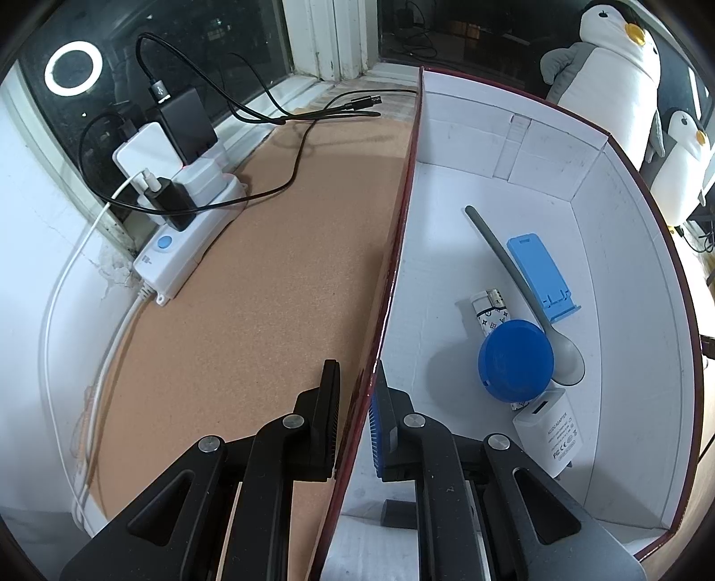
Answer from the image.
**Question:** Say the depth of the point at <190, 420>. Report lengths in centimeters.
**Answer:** Looks like 15.1cm.

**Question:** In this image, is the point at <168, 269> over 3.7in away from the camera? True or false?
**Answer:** True.

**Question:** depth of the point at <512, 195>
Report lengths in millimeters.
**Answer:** 221mm or so.

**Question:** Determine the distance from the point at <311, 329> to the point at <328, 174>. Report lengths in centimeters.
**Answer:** ~15.4cm

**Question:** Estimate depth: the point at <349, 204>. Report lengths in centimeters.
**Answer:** Its depth is about 22.4cm.

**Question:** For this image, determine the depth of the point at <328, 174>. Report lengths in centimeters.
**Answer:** I'd estimate 24.4cm.

